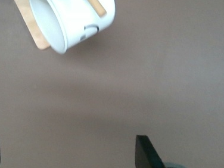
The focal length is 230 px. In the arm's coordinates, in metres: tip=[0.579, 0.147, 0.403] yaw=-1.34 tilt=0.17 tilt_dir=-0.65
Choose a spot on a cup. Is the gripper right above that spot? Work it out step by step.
Cup: pixel (74, 9)
Where the gripper would land: (57, 89)
Offset right in the picture: about 0.016 m
Offset up in the picture: about 0.127 m
Picture right, in the arm's axes = (cos(yaw), sin(yaw)) = (cos(-1.34), sin(-1.34)) = (0.229, -0.973)
Picture up, in the arm's axes = (-sin(yaw), cos(yaw)) = (0.973, 0.229)
Move = offset right * picture right + offset up * picture up = 0.016 * (0.229, -0.973) + 0.127 * (0.973, 0.229) = (0.127, 0.014) m
New position = tip + move = (0.579, 0.147) + (0.127, 0.014) = (0.706, 0.161) m
Distance to move = sqrt(0.127^2 + 0.014^2) = 0.128 m
Lined up (within 0.02 m)? 0.128 >= 0.02, so no
